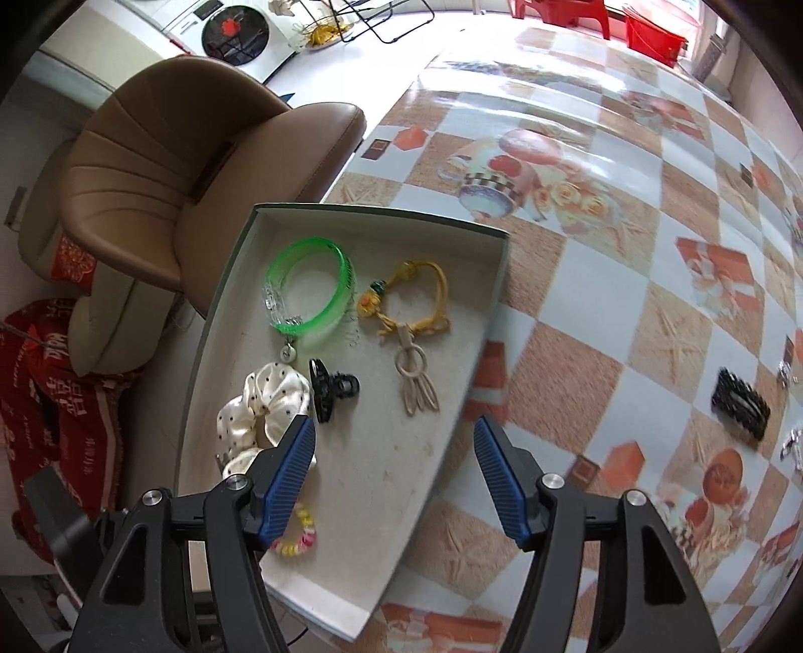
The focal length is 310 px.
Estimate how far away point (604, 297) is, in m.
0.16
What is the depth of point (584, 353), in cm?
16.4
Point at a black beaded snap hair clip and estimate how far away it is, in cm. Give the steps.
Position in the image: (327, 386)
Edges: (312, 391), (359, 385)
Apparent size = sqrt((359 - 312)^2 + (391 - 385)^2) = 47 px
Actual size: about 3.1 cm
Distance = focal length * actual size / apparent size = 310 * 3.1 / 47 = 20.4 cm
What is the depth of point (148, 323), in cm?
98.9
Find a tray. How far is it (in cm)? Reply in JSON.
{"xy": [366, 491], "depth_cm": 19.1}
